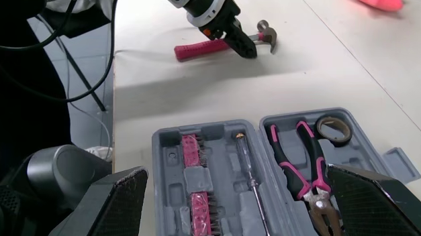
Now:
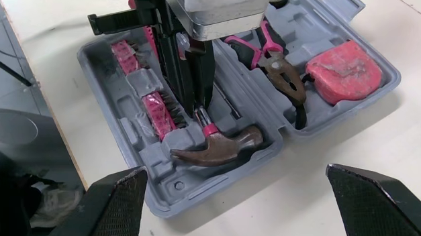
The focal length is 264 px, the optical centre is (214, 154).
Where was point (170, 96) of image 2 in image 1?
[215, 200]
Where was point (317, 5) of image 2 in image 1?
[374, 156]
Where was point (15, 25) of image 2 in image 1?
[115, 86]
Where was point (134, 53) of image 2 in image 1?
[198, 149]
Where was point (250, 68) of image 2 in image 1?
[295, 199]
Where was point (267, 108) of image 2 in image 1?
out of view
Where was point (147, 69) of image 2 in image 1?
[204, 167]
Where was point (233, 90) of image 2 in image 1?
[273, 215]
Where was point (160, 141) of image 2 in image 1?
out of view
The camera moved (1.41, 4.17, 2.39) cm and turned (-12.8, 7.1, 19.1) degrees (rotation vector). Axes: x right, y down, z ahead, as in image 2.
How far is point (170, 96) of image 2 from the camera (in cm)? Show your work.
Match in image 1: (215, 200)
Lens distortion: small
Without the rotation = (215, 200) rotated by (12.8, -7.1, -19.1) degrees = (188, 144)
Shift in y = 144 − 96 = 48 px
Pixels from centre = 144 − 154 = -10 px
Depth = (focal length × move down − pixels from centre × move ahead) / shift = (264 × 4.17 − (-10) × 2.39) / 48 = (1100.88 − (-23.9)) / 48 = 1124.78 / 48 = 23.4 cm
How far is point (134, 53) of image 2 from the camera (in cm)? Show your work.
Match in image 1: (198, 149)
Lens distortion: small
Without the rotation = (198, 149) rotated by (12.8, -7.1, -19.1) degrees = (153, 101)
Shift in y = 101 − 53 = 48 px
Pixels from centre = 101 − 154 = -53 px
Depth = (focal length × move down − pixels from centre × move ahead) / shift = (264 × 4.17 − (-53) × 2.39) / 48 = (1100.88 − (-126.67)) / 48 = 1227.55 / 48 = 25.6 cm
